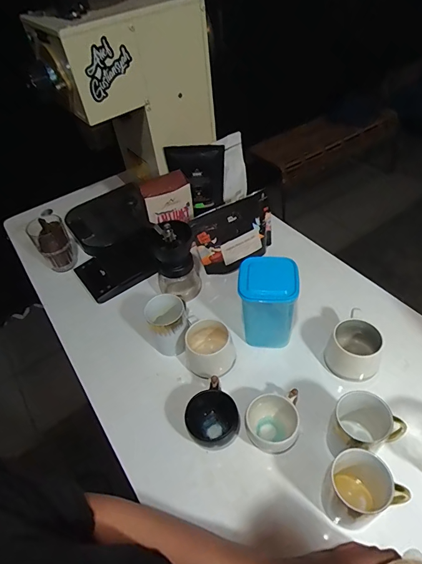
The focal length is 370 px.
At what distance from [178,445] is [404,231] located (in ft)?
5.998

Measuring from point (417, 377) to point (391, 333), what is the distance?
9.1cm

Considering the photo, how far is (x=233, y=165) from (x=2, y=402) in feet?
4.864

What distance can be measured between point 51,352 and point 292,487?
1528 millimetres

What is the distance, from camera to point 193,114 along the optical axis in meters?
0.841

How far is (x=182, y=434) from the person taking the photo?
60.2 cm

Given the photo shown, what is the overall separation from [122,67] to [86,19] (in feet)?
0.319

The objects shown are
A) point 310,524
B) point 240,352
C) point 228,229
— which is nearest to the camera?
point 310,524

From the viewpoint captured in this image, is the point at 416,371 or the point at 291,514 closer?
the point at 291,514

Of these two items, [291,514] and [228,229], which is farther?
[228,229]

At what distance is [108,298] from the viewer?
81.7 cm

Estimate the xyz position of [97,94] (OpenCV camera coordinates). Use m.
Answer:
(-0.210, -0.346, 0.684)

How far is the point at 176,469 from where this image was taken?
561 millimetres

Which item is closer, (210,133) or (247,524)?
(247,524)

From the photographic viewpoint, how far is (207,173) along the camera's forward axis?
876mm

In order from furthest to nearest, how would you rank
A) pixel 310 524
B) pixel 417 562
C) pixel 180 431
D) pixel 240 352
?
pixel 240 352 → pixel 180 431 → pixel 310 524 → pixel 417 562

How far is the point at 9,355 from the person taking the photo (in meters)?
1.761

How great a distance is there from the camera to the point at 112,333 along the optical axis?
70.6 centimetres

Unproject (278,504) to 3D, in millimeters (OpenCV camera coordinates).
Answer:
(94, 313, 521)

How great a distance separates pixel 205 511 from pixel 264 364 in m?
0.258

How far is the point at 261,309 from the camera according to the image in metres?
0.691

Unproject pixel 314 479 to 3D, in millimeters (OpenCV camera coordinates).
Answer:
(151, 288, 539)

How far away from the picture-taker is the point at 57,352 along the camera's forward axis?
5.849 feet
